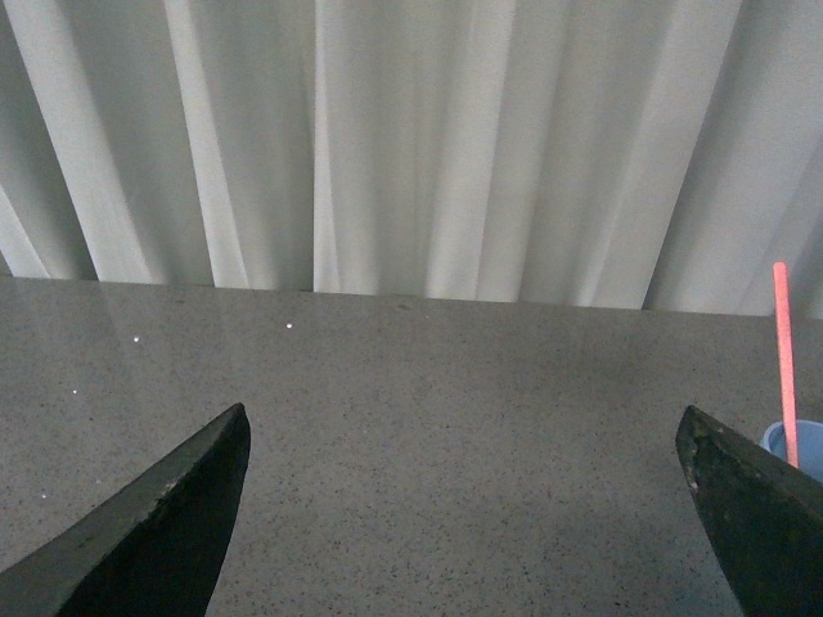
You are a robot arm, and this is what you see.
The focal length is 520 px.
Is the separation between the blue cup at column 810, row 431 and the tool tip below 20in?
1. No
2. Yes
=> 2.
